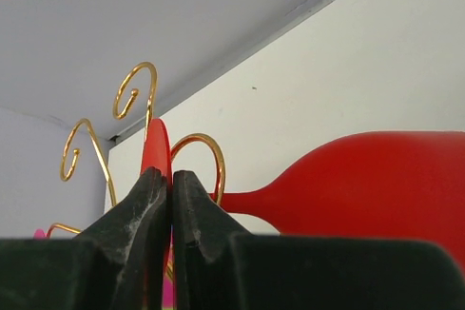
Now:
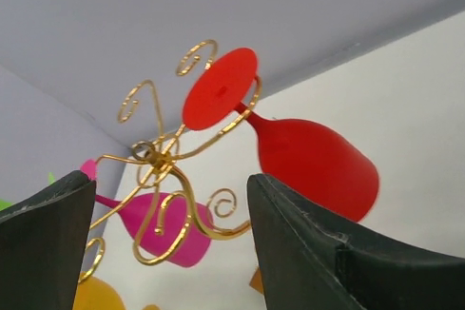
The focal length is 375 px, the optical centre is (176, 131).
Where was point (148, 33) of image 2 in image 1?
[90, 21]
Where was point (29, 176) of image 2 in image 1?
[5, 202]
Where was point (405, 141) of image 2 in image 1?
[411, 100]
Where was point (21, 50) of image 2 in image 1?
out of view
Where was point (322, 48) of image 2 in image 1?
out of view
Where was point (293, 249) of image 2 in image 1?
on the gripper
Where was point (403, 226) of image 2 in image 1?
hidden
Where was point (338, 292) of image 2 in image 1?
on the gripper
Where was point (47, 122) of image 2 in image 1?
[8, 137]
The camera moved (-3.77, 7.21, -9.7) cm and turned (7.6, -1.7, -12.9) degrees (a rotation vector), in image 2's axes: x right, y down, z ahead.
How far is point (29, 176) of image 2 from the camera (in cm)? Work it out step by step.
Match in image 1: (5, 202)
Lens distortion: small
Corrected for the turn = (5, 202) rotated by (-7.6, 1.7, 12.9) degrees = (-4, 213)
Shift in y = 213 - 176 = 37 px
Pixels from centre = 213 - 131 = 82 px
Depth = (focal length · move down - pixels from centre · move ahead) / shift = (375 · 7.21 - 82 · (-9.7)) / 37 = (2703.75 - (-795.4)) / 37 = 3499.15 / 37 = 94.6 cm
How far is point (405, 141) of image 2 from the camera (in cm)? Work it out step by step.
Match in image 1: (411, 100)
Lens distortion: small
Corrected for the turn = (411, 100) rotated by (-7.6, 1.7, 12.9) degrees = (424, 205)
Shift in y = 205 - 141 = 64 px
Pixels from centre = 205 - 131 = 74 px
Depth = (focal length · move down - pixels from centre · move ahead) / shift = (375 · 7.21 - 74 · (-9.7)) / 64 = (2703.75 - (-717.8)) / 64 = 3421.55 / 64 = 53.5 cm
